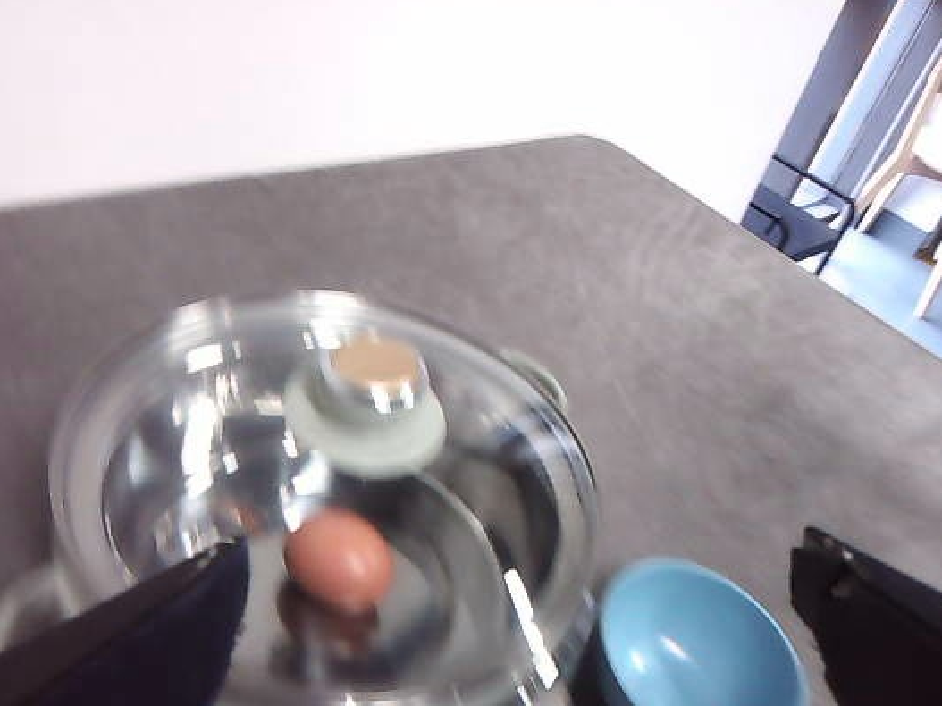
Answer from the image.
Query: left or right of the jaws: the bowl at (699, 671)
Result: Right
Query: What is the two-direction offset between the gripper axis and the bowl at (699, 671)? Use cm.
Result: Right 10.3 centimeters; down 25.2 centimeters
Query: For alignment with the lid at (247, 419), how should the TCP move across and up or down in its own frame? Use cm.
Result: Left 14.4 centimeters; down 8.8 centimeters
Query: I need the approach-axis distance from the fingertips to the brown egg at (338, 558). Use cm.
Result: 25.3 centimeters
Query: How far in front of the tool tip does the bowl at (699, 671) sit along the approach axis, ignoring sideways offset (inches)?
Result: 11.4 inches
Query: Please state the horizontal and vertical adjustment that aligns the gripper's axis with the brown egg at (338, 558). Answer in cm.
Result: Left 9.5 centimeters; down 15.3 centimeters
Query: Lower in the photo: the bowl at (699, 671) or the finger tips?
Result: The bowl at (699, 671)
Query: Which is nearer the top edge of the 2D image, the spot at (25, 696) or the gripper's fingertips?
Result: The gripper's fingertips
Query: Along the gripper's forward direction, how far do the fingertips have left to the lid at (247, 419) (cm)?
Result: 28.3 centimeters
